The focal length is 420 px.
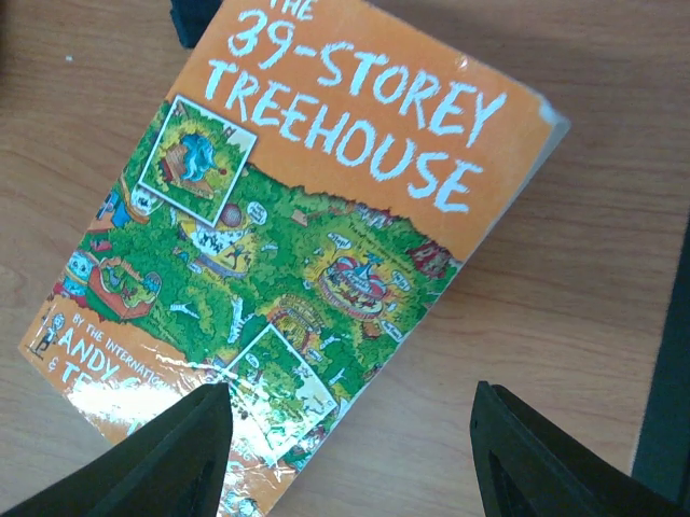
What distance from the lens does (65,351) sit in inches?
7.06

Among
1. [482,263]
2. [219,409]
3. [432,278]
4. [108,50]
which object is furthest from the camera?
[108,50]

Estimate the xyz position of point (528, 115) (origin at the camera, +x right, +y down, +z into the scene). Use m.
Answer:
(0.054, -0.042, 0.124)

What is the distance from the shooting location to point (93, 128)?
198 millimetres

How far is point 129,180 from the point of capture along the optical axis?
169 millimetres

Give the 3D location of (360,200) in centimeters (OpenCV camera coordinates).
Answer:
(0.5, -1.9, 14.5)

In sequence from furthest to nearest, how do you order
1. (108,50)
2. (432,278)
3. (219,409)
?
(108,50), (432,278), (219,409)

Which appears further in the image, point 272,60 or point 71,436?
point 71,436

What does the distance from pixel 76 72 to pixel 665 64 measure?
0.247 m

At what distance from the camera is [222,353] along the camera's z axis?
16.2 centimetres

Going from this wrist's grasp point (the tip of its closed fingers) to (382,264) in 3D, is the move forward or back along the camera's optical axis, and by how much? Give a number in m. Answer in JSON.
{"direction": "forward", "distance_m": 0.048}

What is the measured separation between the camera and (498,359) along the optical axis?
6.40 inches

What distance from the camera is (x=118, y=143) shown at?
0.195 m

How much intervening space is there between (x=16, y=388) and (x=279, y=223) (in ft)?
0.571

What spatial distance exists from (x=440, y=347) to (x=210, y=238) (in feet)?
0.325

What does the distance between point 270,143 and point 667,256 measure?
0.148 metres

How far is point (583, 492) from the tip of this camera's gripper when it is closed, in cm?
5.1

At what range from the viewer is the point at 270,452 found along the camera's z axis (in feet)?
0.517

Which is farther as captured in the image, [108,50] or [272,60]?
[108,50]

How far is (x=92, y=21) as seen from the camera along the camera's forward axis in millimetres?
195

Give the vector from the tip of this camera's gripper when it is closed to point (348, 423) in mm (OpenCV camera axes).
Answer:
(0, 36, 81)

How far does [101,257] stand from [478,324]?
0.155 meters

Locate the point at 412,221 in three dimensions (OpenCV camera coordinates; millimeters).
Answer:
(22, -12, 139)

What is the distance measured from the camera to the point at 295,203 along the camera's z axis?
152mm

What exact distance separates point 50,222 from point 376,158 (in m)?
0.169

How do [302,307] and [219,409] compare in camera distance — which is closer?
[219,409]

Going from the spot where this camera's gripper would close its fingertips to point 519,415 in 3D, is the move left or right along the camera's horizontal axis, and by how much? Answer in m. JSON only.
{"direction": "right", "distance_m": 0.030}
